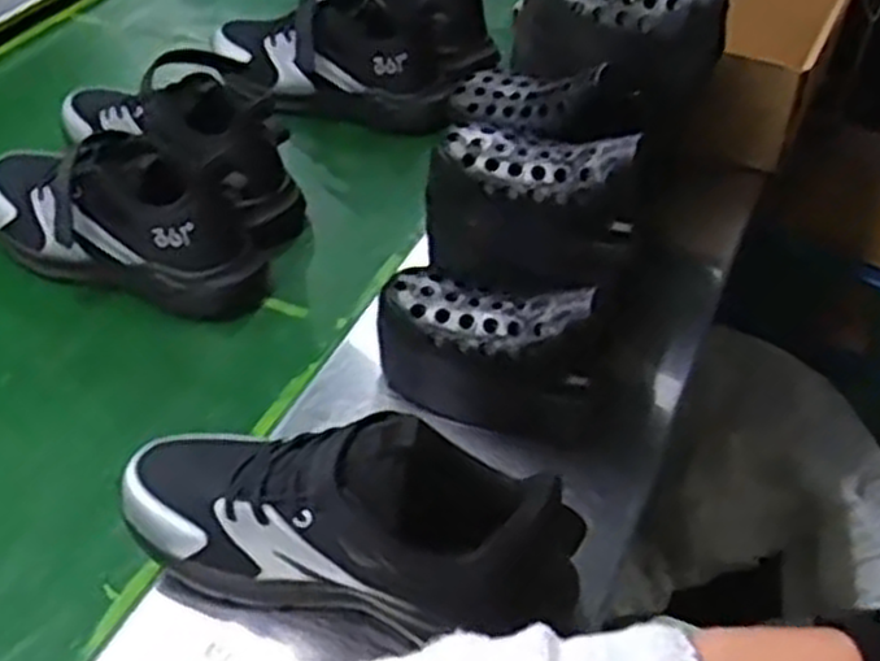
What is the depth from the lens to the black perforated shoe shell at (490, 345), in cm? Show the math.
Opposite edges: (378, 354), (595, 354)
Real size across the view ≈ 13.5 cm
Apparent size = 595 - 378 = 217 px
Focal length ≈ 980 px
Distance from the camera = focal length · real size / apparent size = 980 · 13.5 / 217 = 61.0 cm
